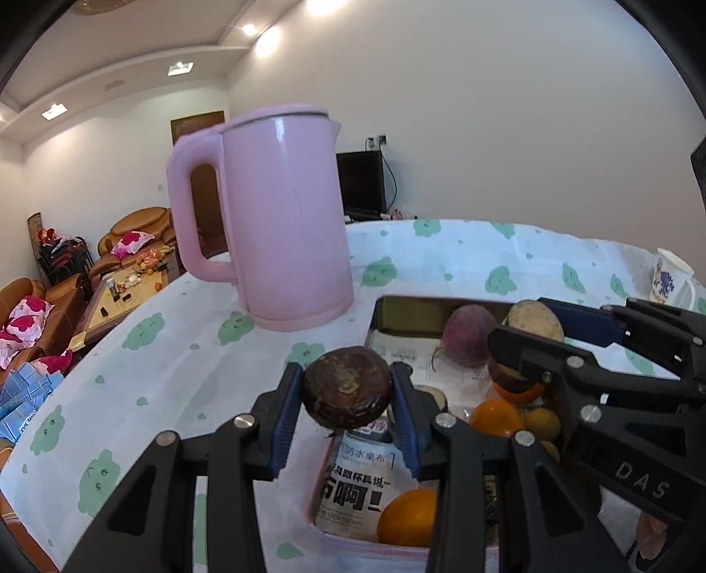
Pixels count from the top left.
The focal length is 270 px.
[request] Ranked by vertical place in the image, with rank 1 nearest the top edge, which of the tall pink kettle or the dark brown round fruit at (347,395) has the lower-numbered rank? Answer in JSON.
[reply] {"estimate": "the tall pink kettle"}
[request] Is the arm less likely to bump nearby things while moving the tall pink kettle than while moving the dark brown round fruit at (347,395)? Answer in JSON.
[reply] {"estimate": "no"}
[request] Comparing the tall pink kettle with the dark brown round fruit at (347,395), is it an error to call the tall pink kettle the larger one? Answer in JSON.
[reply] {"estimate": "no"}
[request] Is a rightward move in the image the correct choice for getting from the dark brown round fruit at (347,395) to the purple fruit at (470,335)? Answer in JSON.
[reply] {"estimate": "yes"}
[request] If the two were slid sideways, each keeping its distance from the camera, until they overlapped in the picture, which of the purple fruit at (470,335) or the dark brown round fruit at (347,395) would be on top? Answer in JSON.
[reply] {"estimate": "the dark brown round fruit"}
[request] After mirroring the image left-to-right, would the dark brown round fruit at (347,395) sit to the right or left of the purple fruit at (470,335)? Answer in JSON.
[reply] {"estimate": "right"}
